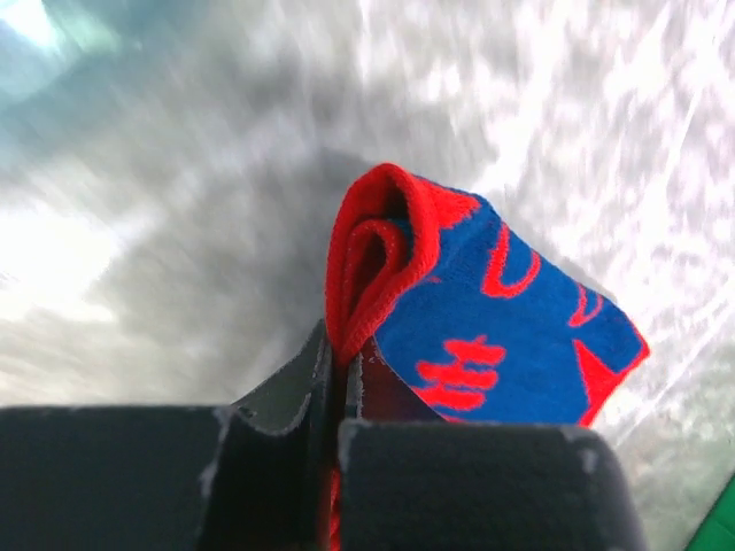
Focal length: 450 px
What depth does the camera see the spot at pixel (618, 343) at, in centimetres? 28.0
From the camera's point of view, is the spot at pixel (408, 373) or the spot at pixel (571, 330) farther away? spot at pixel (571, 330)
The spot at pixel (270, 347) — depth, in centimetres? 20.2
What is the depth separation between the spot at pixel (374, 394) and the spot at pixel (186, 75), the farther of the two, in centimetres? 6.4
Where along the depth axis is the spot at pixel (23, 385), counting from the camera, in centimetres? 16.8
